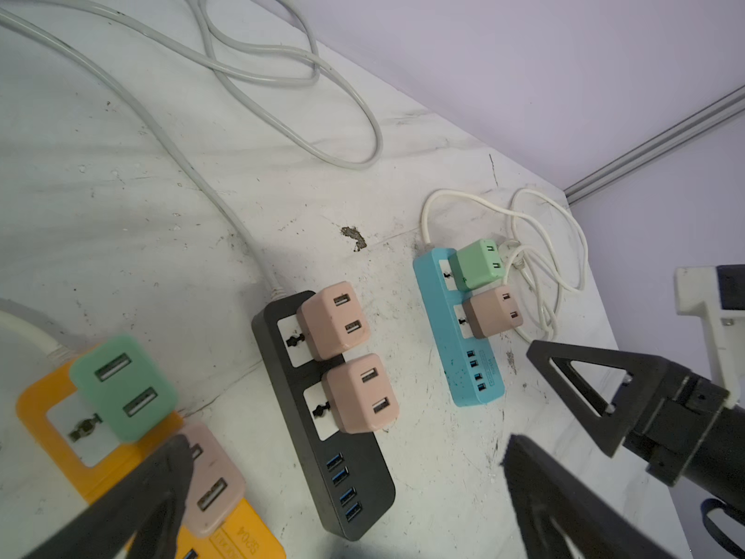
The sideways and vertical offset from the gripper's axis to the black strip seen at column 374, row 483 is 1.6cm to the right and 13.7cm down.
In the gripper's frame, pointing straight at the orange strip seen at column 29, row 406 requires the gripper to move down.
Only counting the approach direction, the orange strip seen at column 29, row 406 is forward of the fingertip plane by 4.6cm.
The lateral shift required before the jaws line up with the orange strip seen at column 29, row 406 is 15.0cm to the left.
